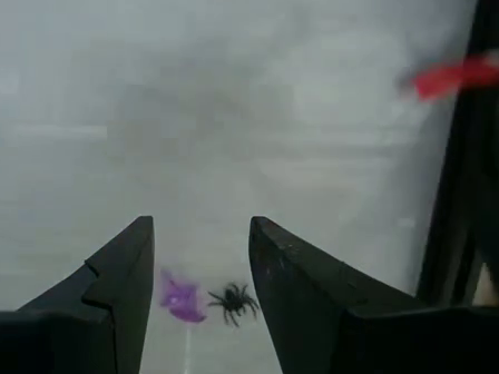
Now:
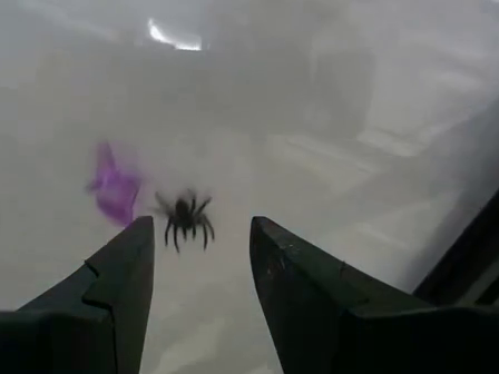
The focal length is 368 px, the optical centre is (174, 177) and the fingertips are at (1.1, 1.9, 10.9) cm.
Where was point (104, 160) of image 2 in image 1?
[167, 282]
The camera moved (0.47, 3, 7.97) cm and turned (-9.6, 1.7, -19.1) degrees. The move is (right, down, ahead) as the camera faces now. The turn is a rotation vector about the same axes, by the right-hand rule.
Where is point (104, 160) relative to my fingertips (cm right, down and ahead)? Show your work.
In image 1: (167, 282)
Lens distortion: small
Without the rotation = (167, 282) rotated by (9.6, -1.7, 19.1) degrees = (134, 210)
Disparity in y = 210 − 160 = 50 px
Pixels from centre = 210 − 177 = 33 px
Depth = (focal length × move down − pixels from centre × move ahead) / disparity = (368 × 3 − 33 × 7.97) / 50 = (1104 − 263.01) / 50 = 840.99 / 50 = 16.8 cm
Right of the camera = (x − centre x) × depth / focal length = (104 − 174) × 16.8 / 368 = -3.2 cm
Down from the camera = (y − centre y) × depth / focal length = (160 − 177) × 16.8 / 368 = -0.8 cm
From the fingertips = (right, down, depth) − fingertips = (-3.2, -0.8, 16.8) − (1.1, 1.9, 10.9) = (-4.3, -2.7, 5.9) cm
Between the fingers? no
